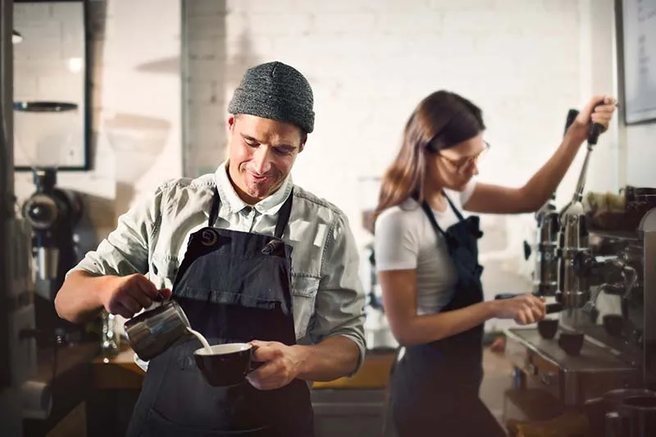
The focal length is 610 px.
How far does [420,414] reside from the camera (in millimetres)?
1427

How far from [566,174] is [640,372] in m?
0.49

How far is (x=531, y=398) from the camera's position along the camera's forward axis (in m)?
1.42

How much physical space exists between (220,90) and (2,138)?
0.55 m

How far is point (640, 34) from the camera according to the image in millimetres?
1430

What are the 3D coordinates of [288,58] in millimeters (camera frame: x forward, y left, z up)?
(1415, 92, 370)

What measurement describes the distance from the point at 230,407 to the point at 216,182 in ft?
1.59

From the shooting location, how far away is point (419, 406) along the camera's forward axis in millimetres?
1425

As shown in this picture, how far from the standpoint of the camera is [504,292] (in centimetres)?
141

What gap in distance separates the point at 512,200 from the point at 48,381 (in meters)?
1.19

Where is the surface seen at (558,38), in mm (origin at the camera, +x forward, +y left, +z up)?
(1392, -523, 409)

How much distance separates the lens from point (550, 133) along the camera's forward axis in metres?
1.40

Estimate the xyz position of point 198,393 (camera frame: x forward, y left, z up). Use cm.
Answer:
(129, 27, -37)

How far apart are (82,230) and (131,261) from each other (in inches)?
8.1

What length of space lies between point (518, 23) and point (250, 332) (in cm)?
92

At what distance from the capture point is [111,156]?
57.2 inches

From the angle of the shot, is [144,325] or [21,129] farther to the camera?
[21,129]

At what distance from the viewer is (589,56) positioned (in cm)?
140

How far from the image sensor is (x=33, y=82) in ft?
4.89

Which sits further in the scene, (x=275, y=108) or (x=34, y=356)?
(x=34, y=356)

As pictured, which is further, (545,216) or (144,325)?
(545,216)
